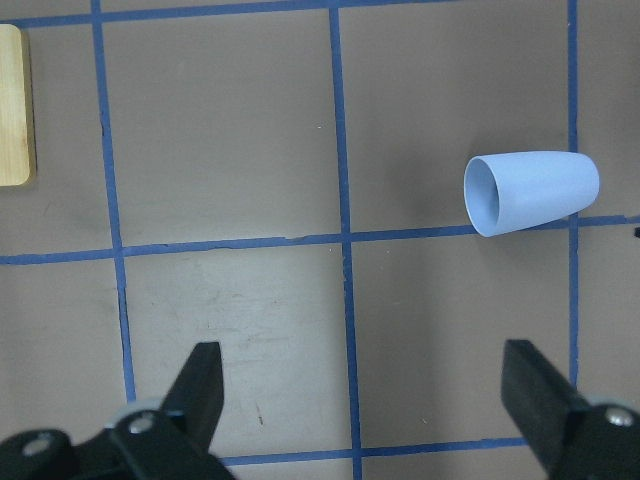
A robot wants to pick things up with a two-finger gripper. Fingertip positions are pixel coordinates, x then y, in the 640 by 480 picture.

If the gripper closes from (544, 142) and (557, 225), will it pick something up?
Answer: Yes

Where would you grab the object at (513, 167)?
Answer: [[530, 143], [536, 234]]

